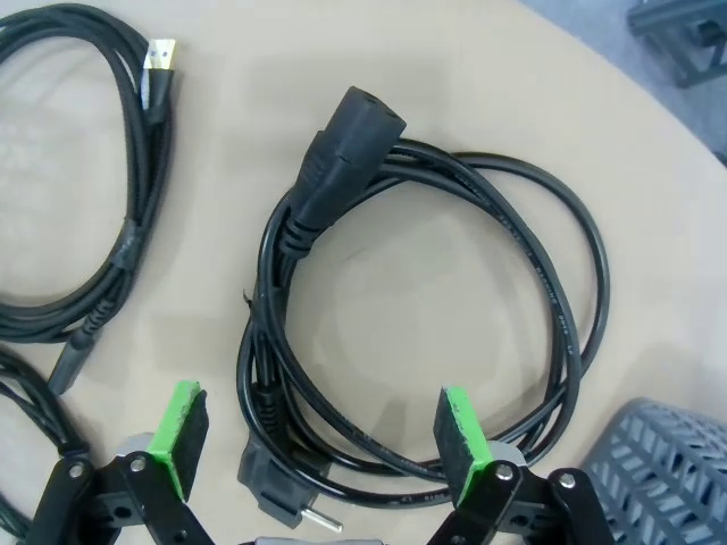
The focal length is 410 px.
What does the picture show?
A gripper with green-padded fingers is over a beige table with coiled black cables, and a grey plastic basket sits at the right edge.

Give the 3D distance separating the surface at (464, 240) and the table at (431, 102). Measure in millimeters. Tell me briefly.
Roughly 57 mm in a straight line.

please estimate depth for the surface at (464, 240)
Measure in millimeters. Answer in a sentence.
The depth is 164 mm.

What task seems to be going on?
Picking up a coiled power cable

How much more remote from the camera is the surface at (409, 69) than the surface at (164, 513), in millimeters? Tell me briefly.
70 mm farther.

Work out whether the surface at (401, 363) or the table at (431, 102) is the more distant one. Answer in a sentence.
The surface at (401, 363) is the more distant one.

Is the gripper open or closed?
Open

